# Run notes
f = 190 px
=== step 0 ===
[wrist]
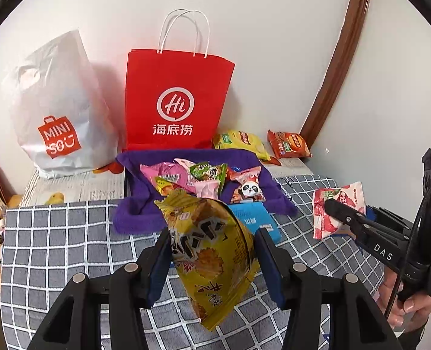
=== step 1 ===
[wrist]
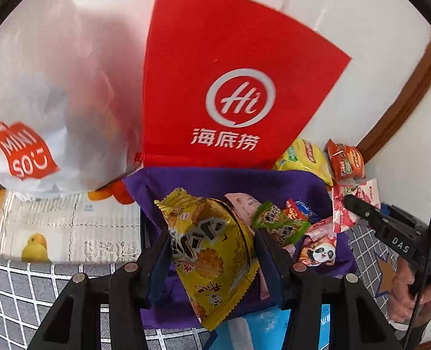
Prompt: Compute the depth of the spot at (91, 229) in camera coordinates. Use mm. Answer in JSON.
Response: {"value_mm": 204}

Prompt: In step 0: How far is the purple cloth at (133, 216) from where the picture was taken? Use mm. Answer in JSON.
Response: {"value_mm": 276}

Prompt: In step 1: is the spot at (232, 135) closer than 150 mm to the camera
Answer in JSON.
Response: {"value": false}

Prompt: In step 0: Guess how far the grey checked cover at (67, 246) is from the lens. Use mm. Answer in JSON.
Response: {"value_mm": 223}

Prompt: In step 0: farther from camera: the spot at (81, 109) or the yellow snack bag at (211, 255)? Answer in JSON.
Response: {"value": "spot at (81, 109)"}

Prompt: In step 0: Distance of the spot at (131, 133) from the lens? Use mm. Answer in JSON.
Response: {"value_mm": 403}

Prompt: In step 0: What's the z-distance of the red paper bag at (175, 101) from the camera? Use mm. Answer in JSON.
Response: {"value_mm": 387}

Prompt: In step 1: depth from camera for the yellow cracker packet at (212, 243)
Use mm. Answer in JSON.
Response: {"value_mm": 94}

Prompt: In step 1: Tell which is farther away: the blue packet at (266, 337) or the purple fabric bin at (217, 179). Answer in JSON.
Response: {"value": "purple fabric bin"}

